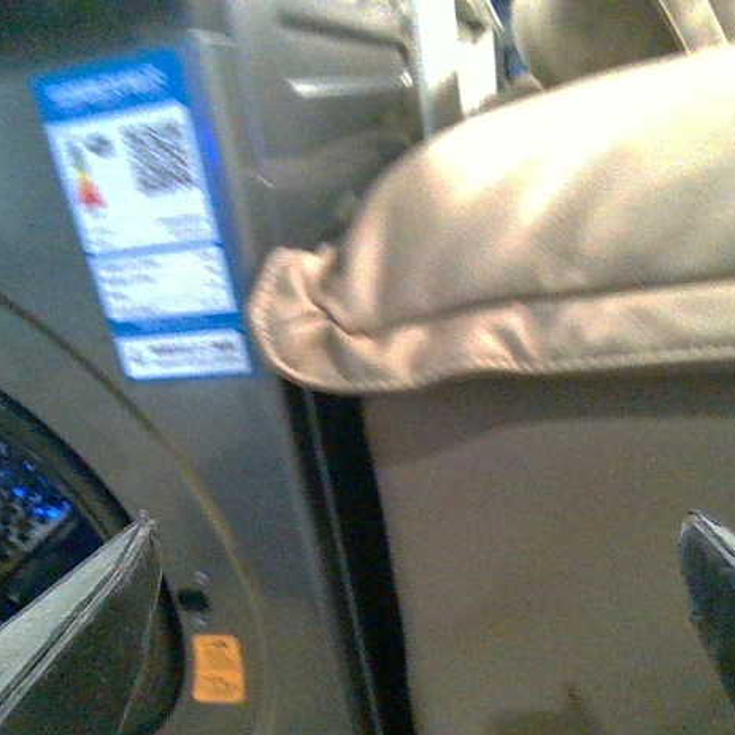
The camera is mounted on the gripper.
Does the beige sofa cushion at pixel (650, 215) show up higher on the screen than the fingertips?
yes
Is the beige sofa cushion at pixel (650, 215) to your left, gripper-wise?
no
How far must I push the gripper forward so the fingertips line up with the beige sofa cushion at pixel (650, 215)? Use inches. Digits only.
6
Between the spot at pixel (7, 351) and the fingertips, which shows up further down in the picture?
the fingertips
